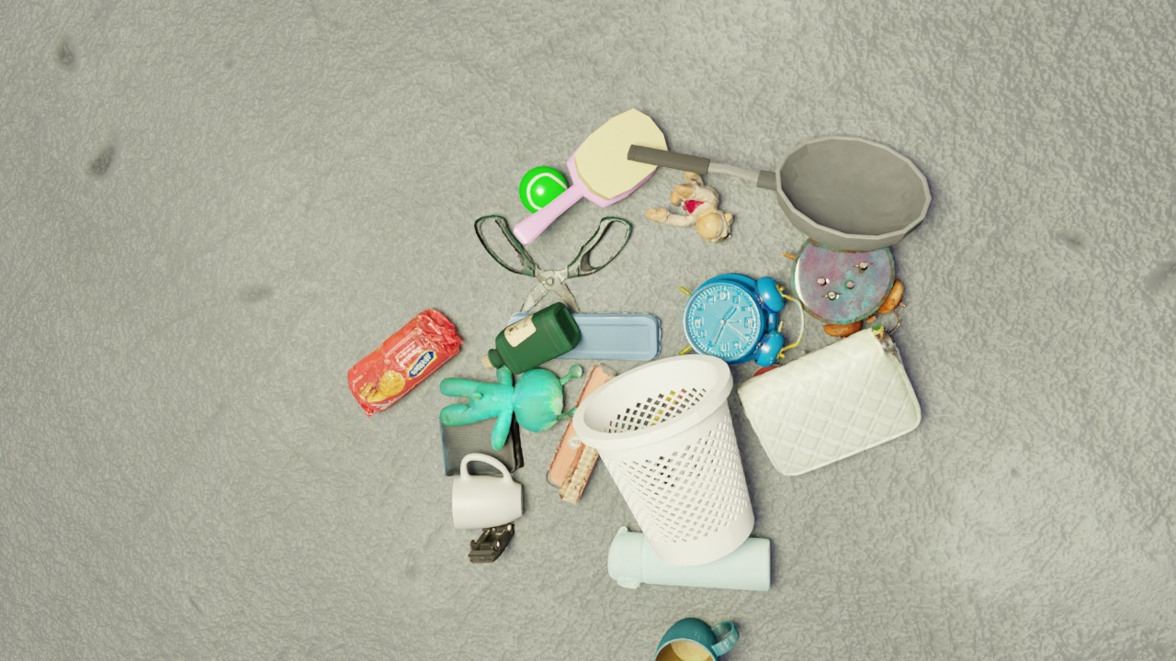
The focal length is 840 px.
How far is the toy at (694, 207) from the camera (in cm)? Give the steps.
Opposite edges: (648, 209), (725, 238)
Real size parallel to the image plane ≈ 10.6 cm
Apparent size = √((725 - 648)² + (238 - 209)²) = 82 px
Depth = focal length × real size / apparent size = 840 × 10.6 / 82 = 108.6 cm
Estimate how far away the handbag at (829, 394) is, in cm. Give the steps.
Opposite edges: (757, 438), (907, 374)
Real size parallel to the image plane ≈ 19.9 cm
Apparent size = √((907 - 757)² + (438 - 374)²) = 163 px
Depth = focal length × real size / apparent size = 840 × 19.9 / 163 = 102.6 cm
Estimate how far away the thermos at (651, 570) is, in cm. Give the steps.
Opposite edges: (608, 557), (770, 559)
Real size parallel to the image plane ≈ 21.0 cm
Apparent size = √((770 - 608)² + (559 - 557)²) = 162 px
Depth = focal length × real size / apparent size = 840 × 21.0 / 162 = 108.9 cm
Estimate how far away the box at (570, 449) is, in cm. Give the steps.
Opposite edges: (612, 371), (559, 495)
Real size parallel to the image plane ≈ 18.1 cm
Apparent size = √((612 - 559)² + (495 - 371)²) = 135 px
Depth = focal length × real size / apparent size = 840 × 18.1 / 135 = 112.6 cm
